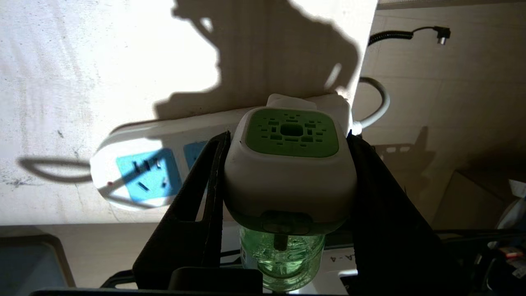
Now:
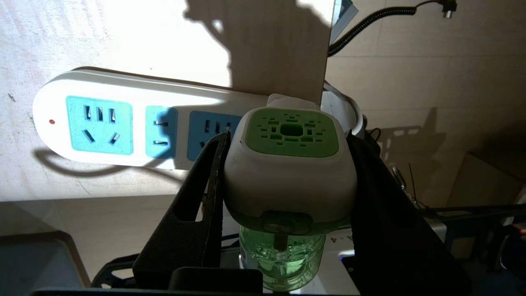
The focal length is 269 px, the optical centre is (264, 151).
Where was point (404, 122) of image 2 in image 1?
[397, 139]
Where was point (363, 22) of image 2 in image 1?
hidden
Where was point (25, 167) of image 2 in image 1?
[63, 196]
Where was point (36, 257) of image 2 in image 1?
[22, 261]
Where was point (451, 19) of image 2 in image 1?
[444, 45]
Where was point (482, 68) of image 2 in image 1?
[471, 92]
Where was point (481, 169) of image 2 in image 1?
[467, 187]
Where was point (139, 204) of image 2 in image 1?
hidden
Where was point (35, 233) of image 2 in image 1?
[22, 236]
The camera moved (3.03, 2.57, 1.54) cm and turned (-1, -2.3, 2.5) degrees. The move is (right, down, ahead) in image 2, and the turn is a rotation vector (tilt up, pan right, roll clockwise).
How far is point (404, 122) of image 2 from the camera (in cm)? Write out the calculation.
In image 1: (397, 139)
Lens distortion: small
Without the rotation = (397, 139) rotated by (1, 2.3, -2.5) degrees = (410, 128)
Parallax in x = 410 − 404 = 6 px, too small to triangulate
Estimated depth ≈ 110.4 cm
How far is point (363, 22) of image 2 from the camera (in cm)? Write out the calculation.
In image 1: hidden, so can't triangulate
Estimated depth ≈ 91.3 cm
